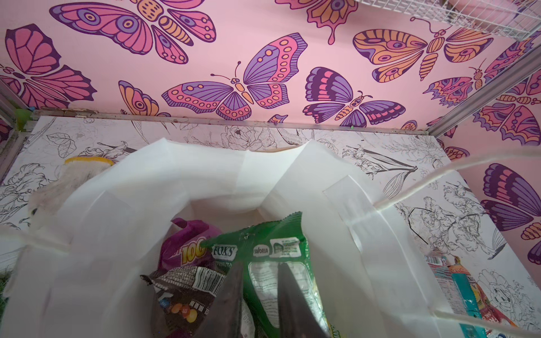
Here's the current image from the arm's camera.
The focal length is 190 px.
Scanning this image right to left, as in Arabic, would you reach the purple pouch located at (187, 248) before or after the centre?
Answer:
after
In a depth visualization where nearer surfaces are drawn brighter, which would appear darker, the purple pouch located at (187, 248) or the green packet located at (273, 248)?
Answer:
the purple pouch
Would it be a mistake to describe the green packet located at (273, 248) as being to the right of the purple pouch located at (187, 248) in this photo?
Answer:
no
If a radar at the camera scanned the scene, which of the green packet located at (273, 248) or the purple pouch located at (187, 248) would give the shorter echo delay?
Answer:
the green packet
